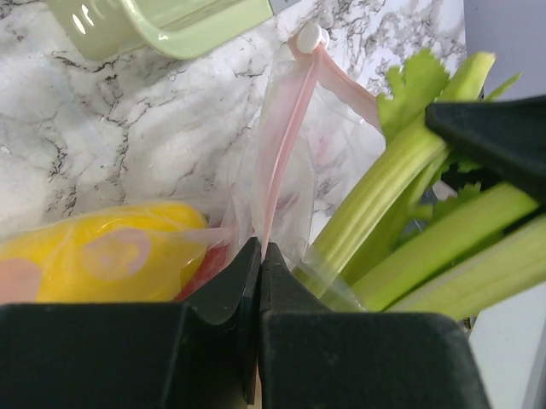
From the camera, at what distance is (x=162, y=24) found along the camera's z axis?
0.195 metres

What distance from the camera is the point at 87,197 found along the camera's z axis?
183mm

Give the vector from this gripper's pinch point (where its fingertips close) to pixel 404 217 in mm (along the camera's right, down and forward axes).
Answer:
(59, -15, -14)

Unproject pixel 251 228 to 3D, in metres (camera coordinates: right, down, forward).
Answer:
(-0.011, 0.009, 0.152)

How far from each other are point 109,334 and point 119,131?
0.183 m

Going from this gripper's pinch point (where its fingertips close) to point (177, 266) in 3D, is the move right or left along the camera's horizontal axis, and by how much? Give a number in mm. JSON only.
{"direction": "left", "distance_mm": 47}

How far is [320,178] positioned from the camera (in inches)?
12.86

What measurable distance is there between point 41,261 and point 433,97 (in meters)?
0.197

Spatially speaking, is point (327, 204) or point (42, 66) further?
point (327, 204)

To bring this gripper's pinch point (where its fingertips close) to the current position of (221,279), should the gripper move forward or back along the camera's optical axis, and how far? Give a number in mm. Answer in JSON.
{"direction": "back", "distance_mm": 52}

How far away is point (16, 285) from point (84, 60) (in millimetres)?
116

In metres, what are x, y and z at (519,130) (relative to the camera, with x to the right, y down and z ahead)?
(0.088, -0.028, 0.119)

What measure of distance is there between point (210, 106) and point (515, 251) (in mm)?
192

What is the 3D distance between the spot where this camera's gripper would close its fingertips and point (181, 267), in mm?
58

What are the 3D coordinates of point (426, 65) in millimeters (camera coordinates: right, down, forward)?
(70, -66, 152)

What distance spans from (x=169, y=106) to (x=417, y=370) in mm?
211

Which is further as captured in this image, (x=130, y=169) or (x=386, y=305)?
(x=130, y=169)

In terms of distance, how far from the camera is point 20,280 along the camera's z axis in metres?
0.154

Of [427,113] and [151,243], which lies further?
[151,243]

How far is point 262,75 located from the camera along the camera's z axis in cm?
25.7

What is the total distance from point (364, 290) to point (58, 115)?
0.170 meters

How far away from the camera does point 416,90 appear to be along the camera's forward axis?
0.148m

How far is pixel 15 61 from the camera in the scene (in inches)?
6.04

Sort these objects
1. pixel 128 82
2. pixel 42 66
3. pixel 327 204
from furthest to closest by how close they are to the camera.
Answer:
pixel 327 204 → pixel 128 82 → pixel 42 66

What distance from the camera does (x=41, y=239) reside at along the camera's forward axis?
0.525 ft

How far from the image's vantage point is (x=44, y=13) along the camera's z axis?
0.520 ft

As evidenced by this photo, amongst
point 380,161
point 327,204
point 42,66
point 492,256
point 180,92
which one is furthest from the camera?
point 327,204
